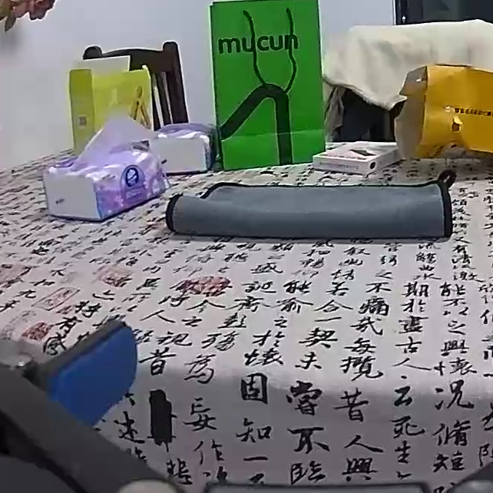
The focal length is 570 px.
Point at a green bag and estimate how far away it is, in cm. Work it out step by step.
Position in the image: (263, 43)
Edge pixels: (214, 85), (321, 80)
Span in the image = √((321 - 214)² + (85 - 80)²) = 107 px
Real span ≈ 17.2 cm
Distance from the camera = focal length · real span / span in the image = 570 · 17.2 / 107 = 91.6 cm
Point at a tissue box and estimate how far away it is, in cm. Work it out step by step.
Position in the image: (126, 178)
Edge pixels: (99, 161), (111, 216)
Span in the image = √((111 - 99)² + (216 - 161)²) = 56 px
Real span ≈ 6.9 cm
Distance from the camera = focal length · real span / span in the image = 570 · 6.9 / 56 = 70.2 cm
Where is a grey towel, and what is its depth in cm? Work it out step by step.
Position in the image: (229, 210)
Edge pixels: (167, 219), (450, 204)
Span in the image = √((450 - 167)² + (219 - 204)²) = 283 px
Real span ≈ 29.3 cm
Distance from the camera = focal length · real span / span in the image = 570 · 29.3 / 283 = 59.0 cm
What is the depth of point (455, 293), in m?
0.431
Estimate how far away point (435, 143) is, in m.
0.747
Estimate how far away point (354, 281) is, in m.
0.464
